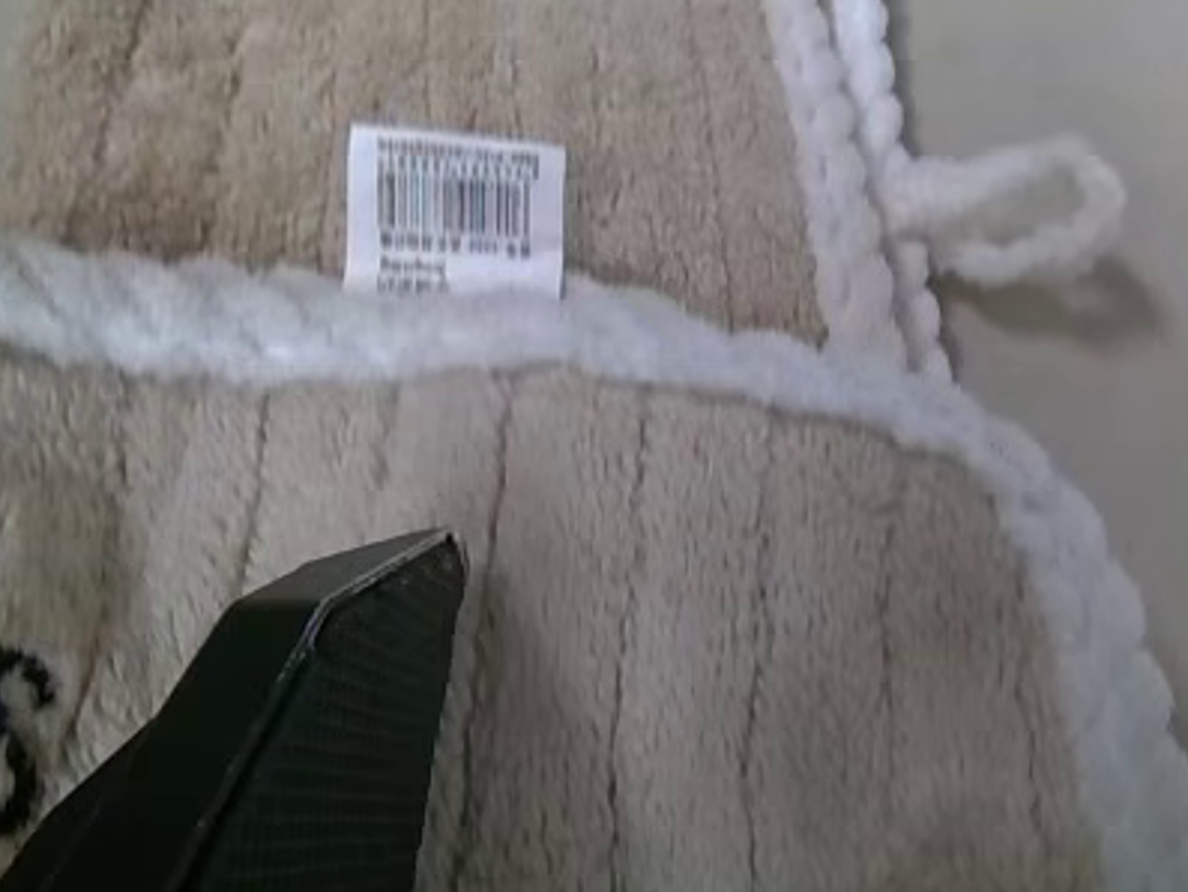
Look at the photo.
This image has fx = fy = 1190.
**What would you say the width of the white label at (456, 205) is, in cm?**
roughly 2.3 centimeters

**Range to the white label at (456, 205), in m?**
roughly 0.129 meters

